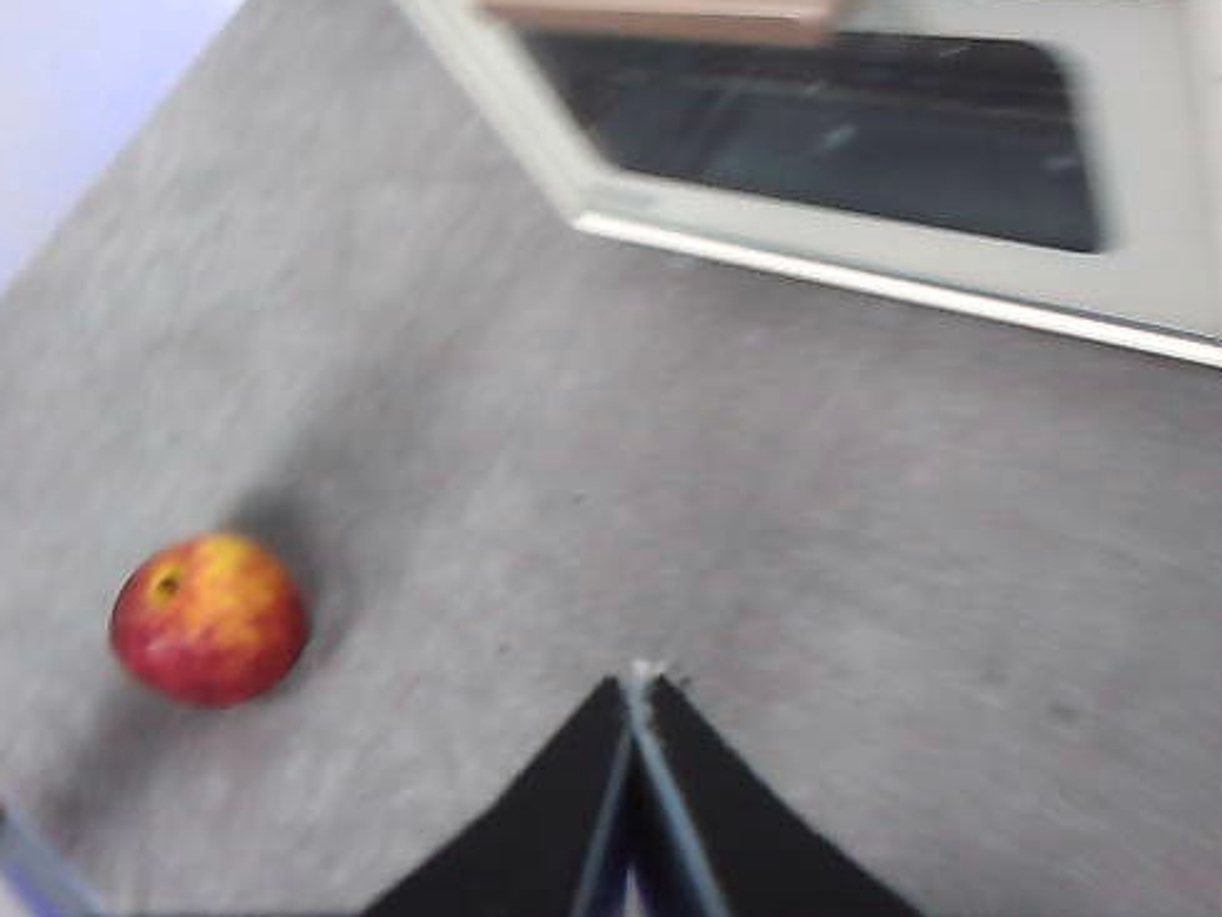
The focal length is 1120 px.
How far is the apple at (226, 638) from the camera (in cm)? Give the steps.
Real size ≈ 7.8 cm
Opposite edges: (147, 559), (274, 686)
Size in pixels = √((274 - 147)² + (686 - 559)²) = 180 px
Depth = focal length × real size / size in pixels = 1120 × 7.8 / 180 = 48.5 cm
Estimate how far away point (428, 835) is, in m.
0.441
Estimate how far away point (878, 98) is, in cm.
34.7
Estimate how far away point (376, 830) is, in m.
0.452
